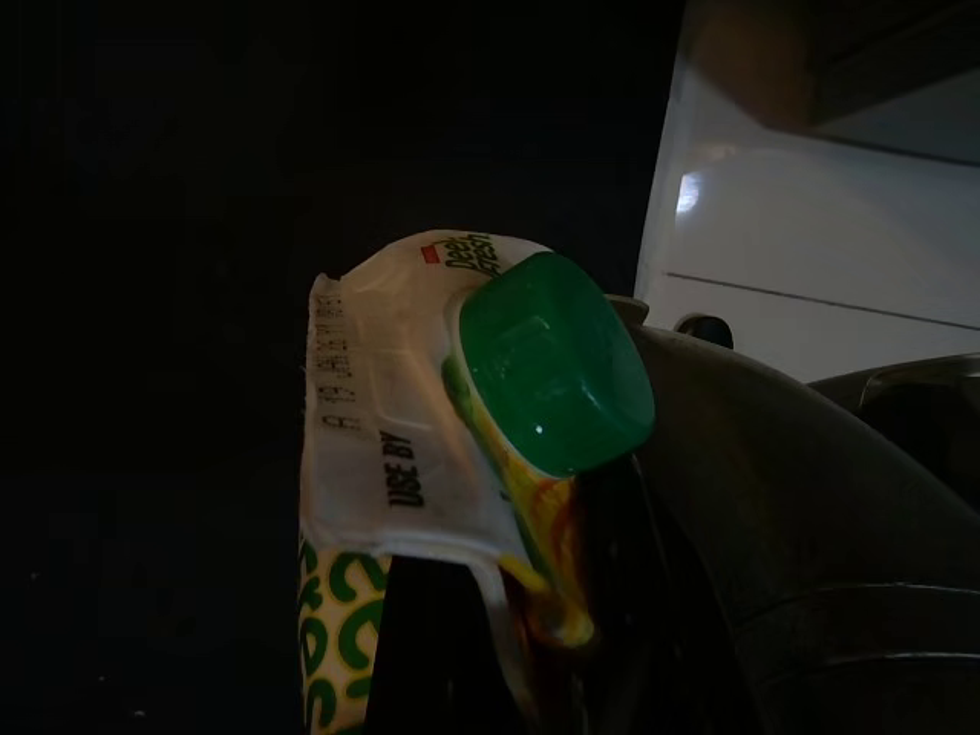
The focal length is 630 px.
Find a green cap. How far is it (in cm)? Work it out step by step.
Pixel: (553, 360)
Endpoints: (504, 275), (607, 461)
Span in pixels = sqrt((607 - 504)^2 + (461 - 275)^2) = 213 px
Physical span ≈ 2.5 cm
Distance = focal length * physical span / span in pixels = 630 * 2.5 / 213 = 7.4 cm
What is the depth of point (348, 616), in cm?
7.4
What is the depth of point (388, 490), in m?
0.067
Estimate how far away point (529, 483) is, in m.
0.072
